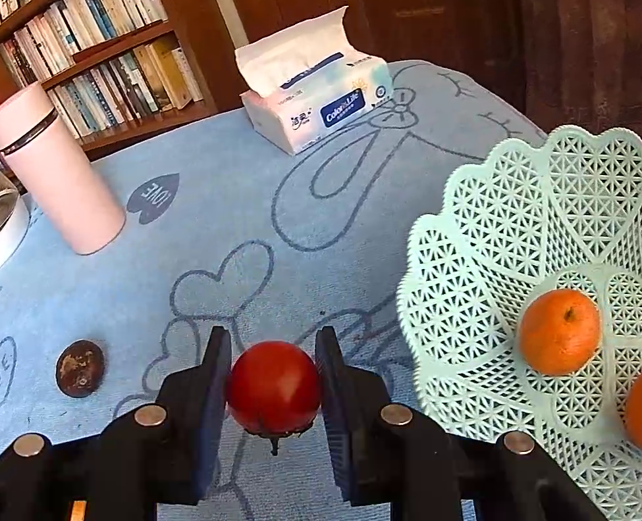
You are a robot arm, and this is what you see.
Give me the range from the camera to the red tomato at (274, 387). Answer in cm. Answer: 9.9
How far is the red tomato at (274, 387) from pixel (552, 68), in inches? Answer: 34.4
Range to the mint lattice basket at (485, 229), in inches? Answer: 8.0
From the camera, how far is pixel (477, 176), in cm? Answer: 20.0
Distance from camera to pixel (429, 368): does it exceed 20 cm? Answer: no
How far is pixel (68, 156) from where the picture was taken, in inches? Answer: 11.2
